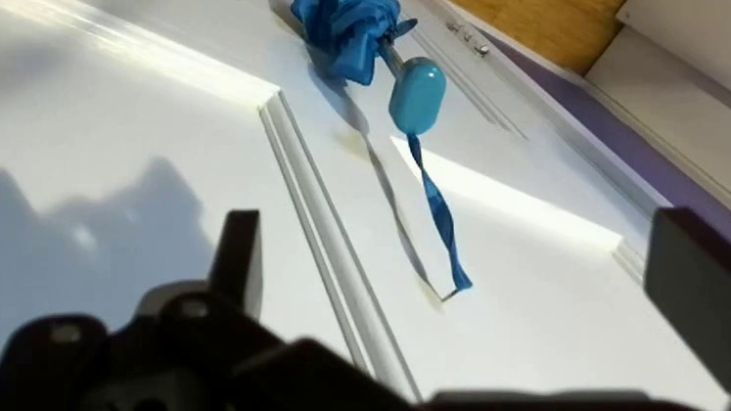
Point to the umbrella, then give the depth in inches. (357, 12), 21 in
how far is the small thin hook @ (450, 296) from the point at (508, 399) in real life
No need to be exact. Around 11 in
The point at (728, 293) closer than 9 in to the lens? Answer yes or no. Yes
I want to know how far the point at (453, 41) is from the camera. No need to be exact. Around 46 in
